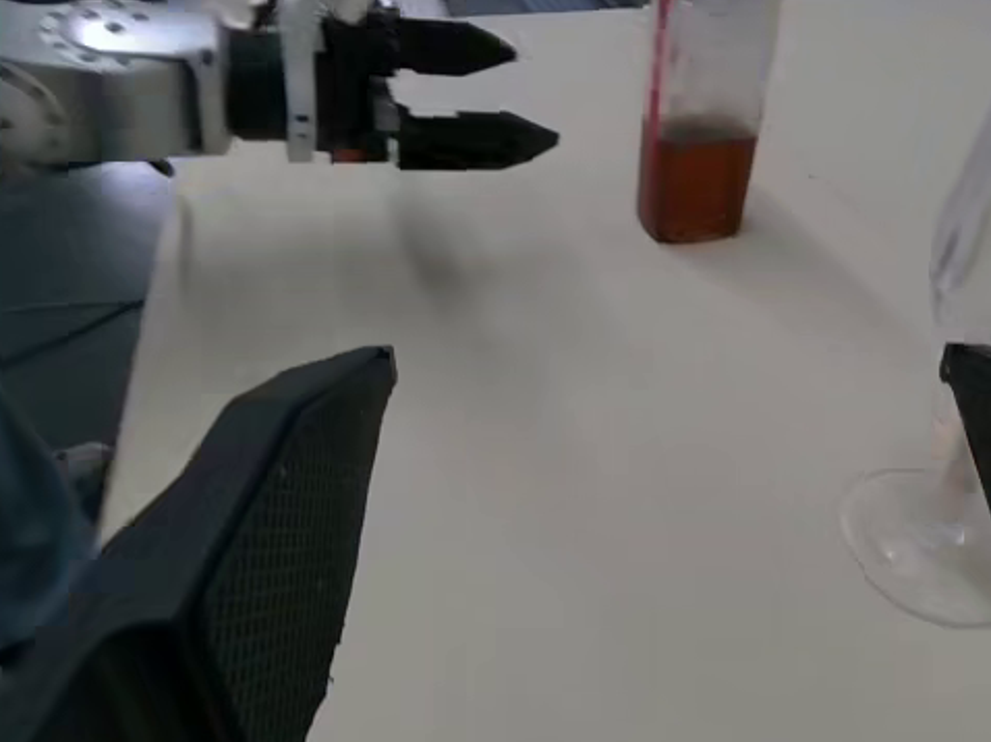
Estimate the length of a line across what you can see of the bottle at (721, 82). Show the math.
Actual span ≈ 5.5 cm
Opposite edges: (650, 78), (764, 86)
Apparent span = √((764 - 650)² + (86 - 78)²) = 114 px
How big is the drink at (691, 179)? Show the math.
Actual span ≈ 5.6 cm
Opposite edges: (641, 179), (749, 179)
Apparent span = 749 - 641 = 108 px
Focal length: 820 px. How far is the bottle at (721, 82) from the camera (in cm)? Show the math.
Depth = focal length · actual span / apparent span = 820 · 5.5 / 114 = 39.6 cm
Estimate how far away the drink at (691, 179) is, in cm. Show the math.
Depth = focal length · actual span / apparent span = 820 · 5.6 / 108 = 42.5 cm
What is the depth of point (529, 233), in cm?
43.3
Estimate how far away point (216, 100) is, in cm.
32.7
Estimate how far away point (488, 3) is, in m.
0.95
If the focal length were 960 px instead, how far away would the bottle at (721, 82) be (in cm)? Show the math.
Depth = focal length · actual span / apparent span = 960 · 5.5 / 114 = 46.3 cm
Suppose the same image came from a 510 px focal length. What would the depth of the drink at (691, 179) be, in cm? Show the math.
Depth = focal length · actual span / apparent span = 510 · 5.6 / 108 = 26.4 cm
